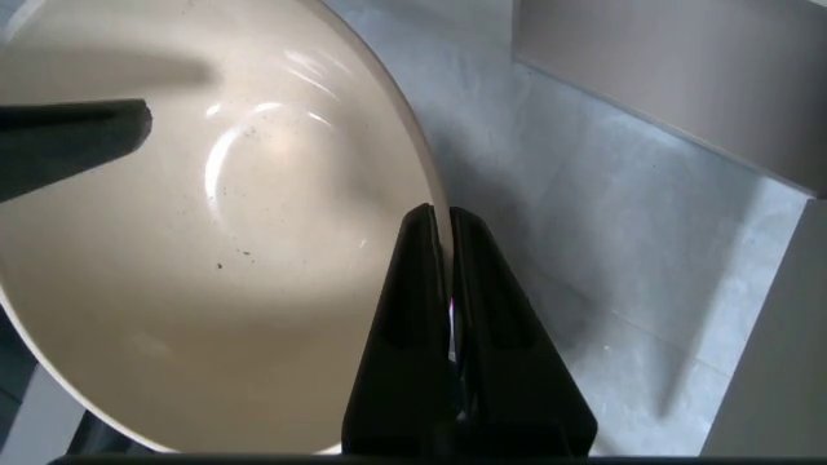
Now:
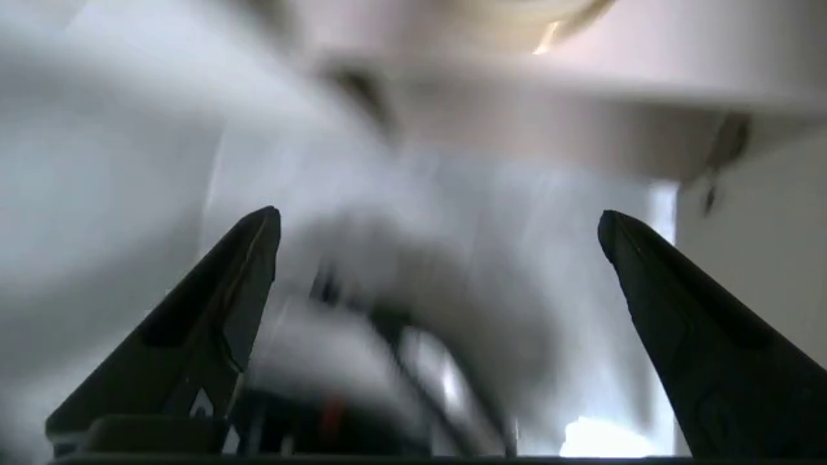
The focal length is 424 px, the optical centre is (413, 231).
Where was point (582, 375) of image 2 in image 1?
[621, 357]
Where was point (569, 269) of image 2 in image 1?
[643, 248]
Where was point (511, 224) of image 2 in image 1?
[593, 184]
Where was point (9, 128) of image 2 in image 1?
out of view
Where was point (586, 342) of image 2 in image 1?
[636, 327]
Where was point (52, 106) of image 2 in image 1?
out of view
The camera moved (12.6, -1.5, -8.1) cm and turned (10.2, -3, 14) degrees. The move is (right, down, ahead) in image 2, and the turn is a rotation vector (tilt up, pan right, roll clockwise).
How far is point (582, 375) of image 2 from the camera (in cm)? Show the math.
Same point in image 1: (621, 357)
Lens distortion: small
With the camera's turn undone = (621, 357) rotated by (-10.2, 3, -14) degrees = (700, 385)
Disparity in x = 700 - 582 = 118 px
Pixels from centre = 700 - 413 = 287 px
Depth = (focal length · move right - pixels from centre · move ahead) / disparity = (424 · 12.6 - 287 · (-8.1)) / 118 = (5342.4 - (-2324.7)) / 118 = 7667.1 / 118 = 65.0 cm
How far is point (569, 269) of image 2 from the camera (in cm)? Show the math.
Same point in image 1: (643, 248)
Lens distortion: small
With the camera's turn undone = (643, 248) rotated by (-10.2, 3, -14) degrees = (682, 264)
Disparity in x = 682 - 569 = 113 px
Pixels from centre = 682 - 413 = 269 px
Depth = (focal length · move right - pixels from centre · move ahead) / disparity = (424 · 12.6 - 269 · (-8.1)) / 113 = (5342.4 - (-2178.9)) / 113 = 7521.3 / 113 = 66.6 cm
